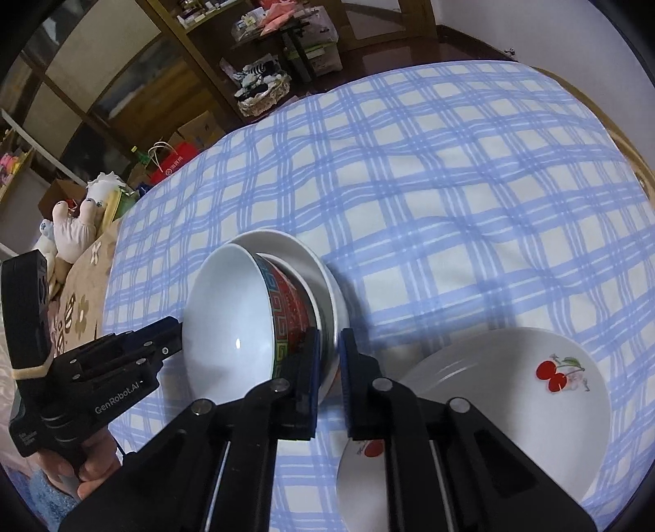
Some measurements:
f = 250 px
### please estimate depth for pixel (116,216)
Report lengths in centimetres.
~65.4 cm.

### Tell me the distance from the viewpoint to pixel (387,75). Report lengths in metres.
~0.275 m.

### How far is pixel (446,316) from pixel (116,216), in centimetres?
~99.8 cm.

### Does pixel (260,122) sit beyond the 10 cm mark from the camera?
Yes.

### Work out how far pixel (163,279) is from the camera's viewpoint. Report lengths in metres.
~0.293 m.

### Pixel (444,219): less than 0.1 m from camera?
No.

